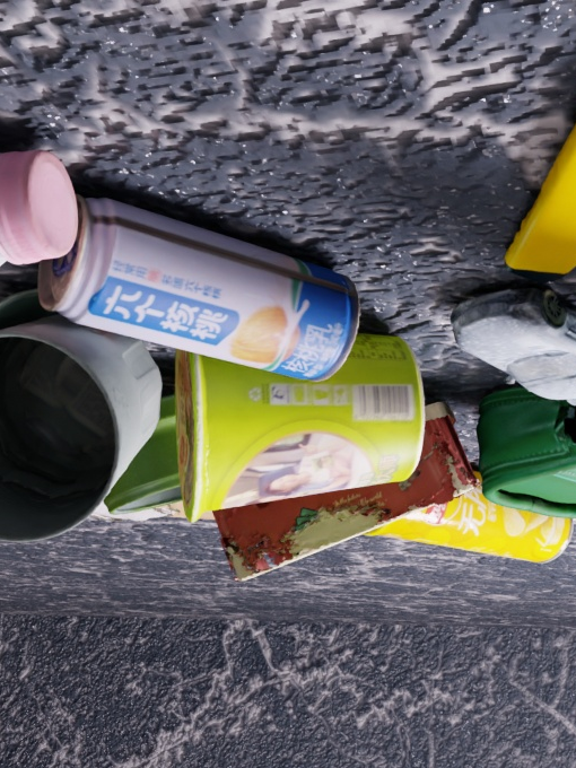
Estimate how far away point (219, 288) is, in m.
0.427
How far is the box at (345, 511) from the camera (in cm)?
68.3
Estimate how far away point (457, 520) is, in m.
0.833
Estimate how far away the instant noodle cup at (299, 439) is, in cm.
55.8
